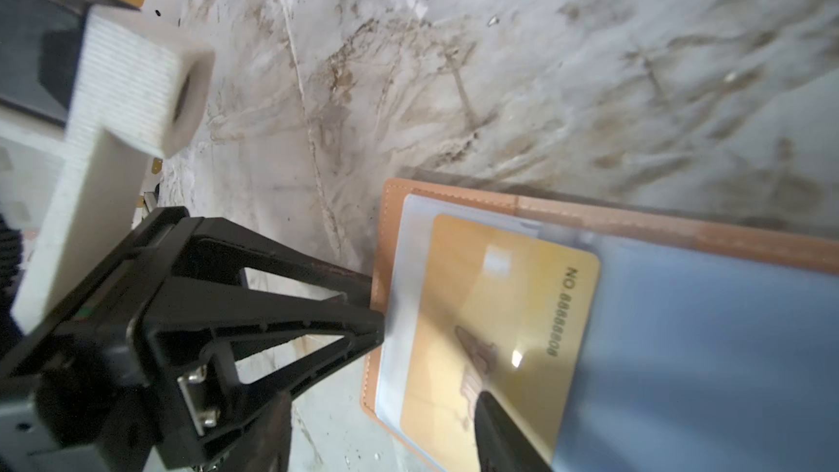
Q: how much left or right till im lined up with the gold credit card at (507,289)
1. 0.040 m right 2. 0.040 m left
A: 1.
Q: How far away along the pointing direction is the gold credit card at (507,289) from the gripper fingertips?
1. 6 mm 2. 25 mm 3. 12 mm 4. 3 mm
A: 2.
